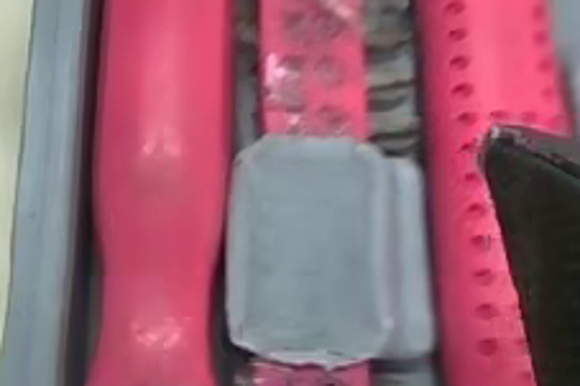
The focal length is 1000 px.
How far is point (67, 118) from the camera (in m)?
0.149
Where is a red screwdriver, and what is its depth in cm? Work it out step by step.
Position in the image: (157, 228)
Endpoints: (102, 271), (214, 276)
Apparent size = √((214 - 102)² + (276 - 271)²) = 112 px
Real size ≈ 1.6 cm
Distance from the camera = focal length × real size / apparent size = 1000 × 1.6 / 112 = 14.3 cm
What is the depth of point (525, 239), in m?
0.099
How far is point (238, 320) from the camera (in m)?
0.139
